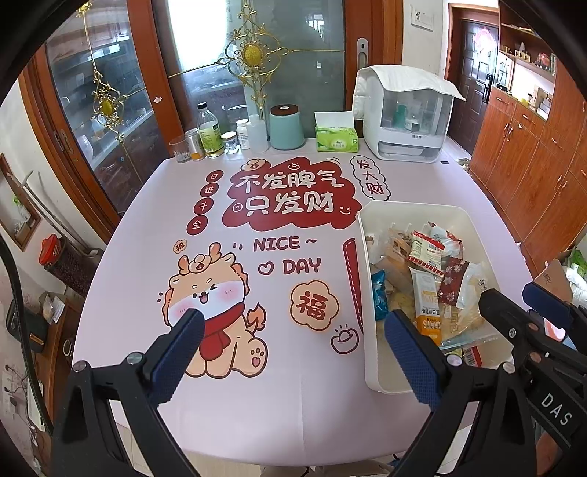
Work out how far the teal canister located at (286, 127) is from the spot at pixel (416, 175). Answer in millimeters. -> 414 mm
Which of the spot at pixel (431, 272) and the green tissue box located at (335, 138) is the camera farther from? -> the green tissue box located at (335, 138)
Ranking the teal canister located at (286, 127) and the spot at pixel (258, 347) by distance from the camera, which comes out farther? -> the teal canister located at (286, 127)
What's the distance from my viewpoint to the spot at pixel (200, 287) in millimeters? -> 398 mm
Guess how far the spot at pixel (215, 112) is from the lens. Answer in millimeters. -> 658 mm
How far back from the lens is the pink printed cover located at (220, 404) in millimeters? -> 269 mm
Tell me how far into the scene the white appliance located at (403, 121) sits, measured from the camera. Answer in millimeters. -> 512 mm
